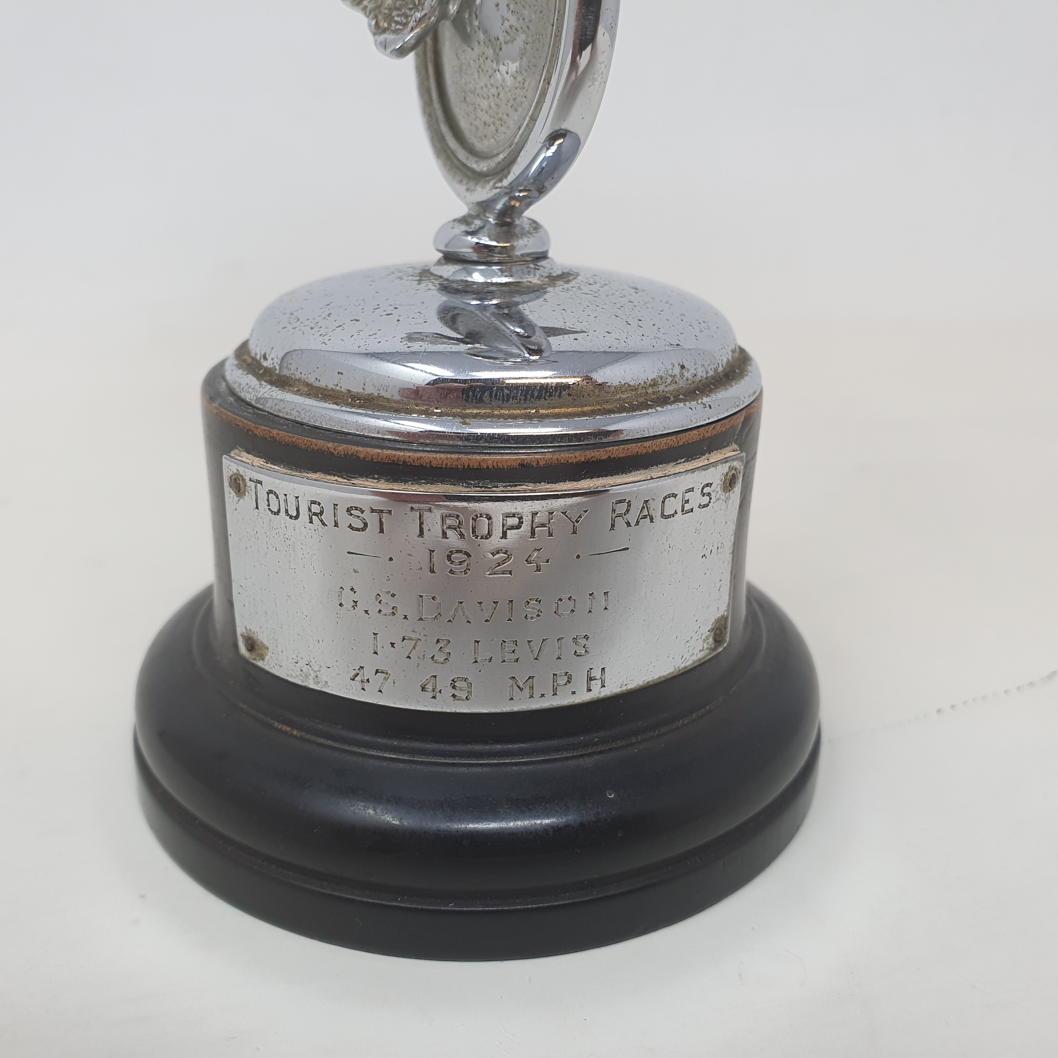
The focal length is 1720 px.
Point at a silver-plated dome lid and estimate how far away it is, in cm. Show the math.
Pixel: (492, 358)
Endpoints: (234, 353), (754, 366)
Size in the image = √((754 - 234)² + (366 - 353)²) = 520 px
True size ≈ 7.5 cm
Depth = focal length · true size / size in the image = 1720 · 7.5 / 520 = 24.8 cm
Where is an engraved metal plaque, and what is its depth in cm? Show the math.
Pixel: (482, 584)
Endpoints: (233, 588), (728, 580)
Size in the image = √((728 - 233)² + (588 - 580)²) = 495 px
True size ≈ 7.3 cm
Depth = focal length · true size / size in the image = 1720 · 7.3 / 495 = 25.4 cm
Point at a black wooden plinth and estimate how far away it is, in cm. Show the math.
Pixel: (475, 800)
Endpoints: (147, 800), (808, 795)
Size in the image = √((808 - 147)² + (800 - 795)²) = 661 px
True size ≈ 9.9 cm
Depth = focal length · true size / size in the image = 1720 · 9.9 / 661 = 25.8 cm
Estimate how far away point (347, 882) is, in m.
0.26
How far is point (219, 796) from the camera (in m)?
0.26
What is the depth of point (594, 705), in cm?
26.0
